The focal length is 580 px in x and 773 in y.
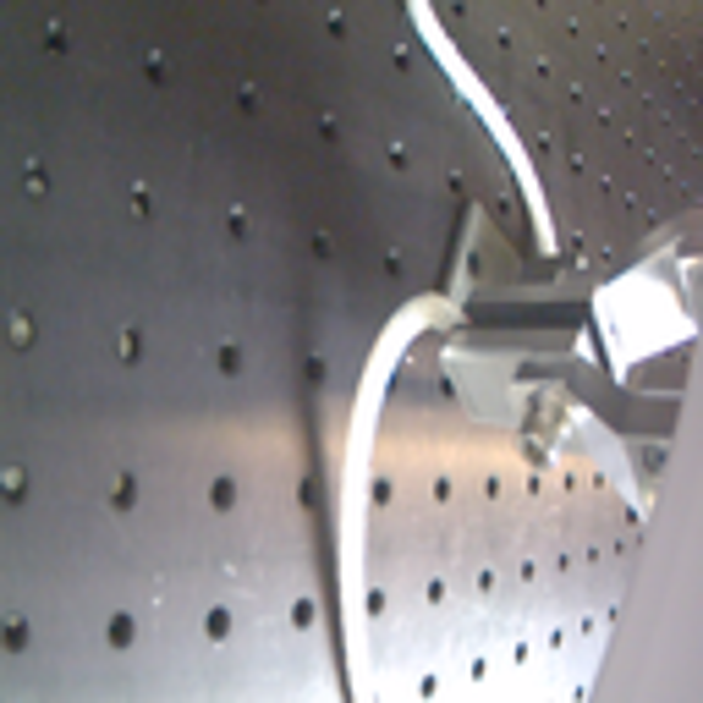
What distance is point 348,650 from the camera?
15.4 cm

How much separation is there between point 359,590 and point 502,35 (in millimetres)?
157

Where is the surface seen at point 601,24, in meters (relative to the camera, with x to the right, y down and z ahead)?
(0.123, -0.118, 0.244)

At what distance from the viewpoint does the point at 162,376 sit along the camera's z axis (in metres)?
0.13

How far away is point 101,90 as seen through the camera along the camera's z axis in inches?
4.65

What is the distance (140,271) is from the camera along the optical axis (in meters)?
0.12

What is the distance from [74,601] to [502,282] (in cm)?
14.8

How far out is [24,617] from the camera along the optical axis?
10.7 centimetres

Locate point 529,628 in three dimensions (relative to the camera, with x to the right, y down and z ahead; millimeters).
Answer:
(70, 80, 205)

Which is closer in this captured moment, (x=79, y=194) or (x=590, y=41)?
(x=79, y=194)

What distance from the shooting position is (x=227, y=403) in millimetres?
136

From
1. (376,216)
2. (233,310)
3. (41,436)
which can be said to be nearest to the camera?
(41,436)

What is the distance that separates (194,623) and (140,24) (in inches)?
4.25

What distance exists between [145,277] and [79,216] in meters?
0.02

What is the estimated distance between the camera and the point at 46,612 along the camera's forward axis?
4.31 inches

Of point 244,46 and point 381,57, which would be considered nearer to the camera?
point 244,46

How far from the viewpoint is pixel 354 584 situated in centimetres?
15.1

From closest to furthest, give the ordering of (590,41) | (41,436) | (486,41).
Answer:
(41,436) → (486,41) → (590,41)

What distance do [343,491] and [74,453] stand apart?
0.220 ft

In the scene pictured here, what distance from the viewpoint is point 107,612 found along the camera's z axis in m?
0.12

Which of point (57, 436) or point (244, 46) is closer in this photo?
point (57, 436)

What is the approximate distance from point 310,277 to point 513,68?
111mm

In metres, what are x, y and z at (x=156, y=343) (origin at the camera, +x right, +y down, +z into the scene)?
(-0.043, -0.001, 0.126)
